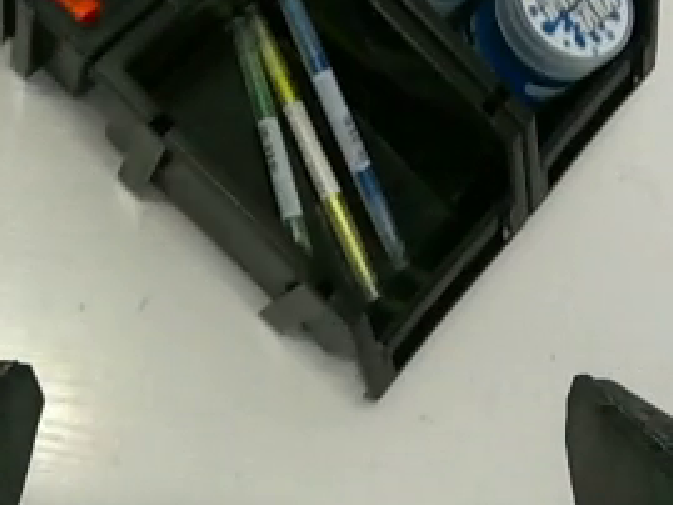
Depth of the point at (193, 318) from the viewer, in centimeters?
44.3
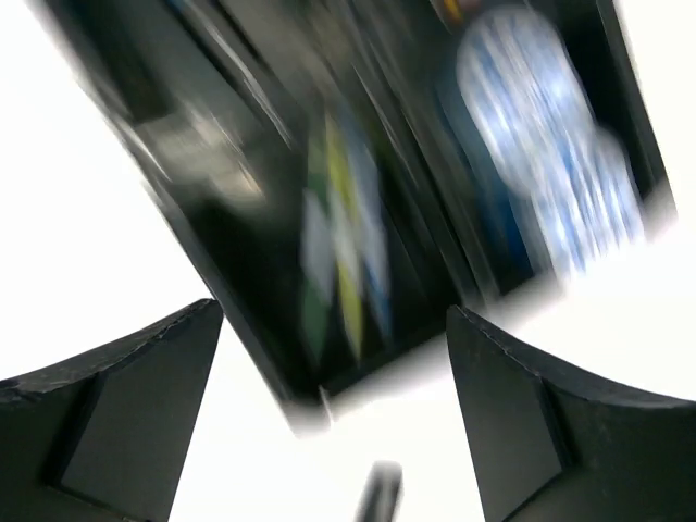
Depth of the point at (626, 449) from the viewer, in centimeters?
5.3
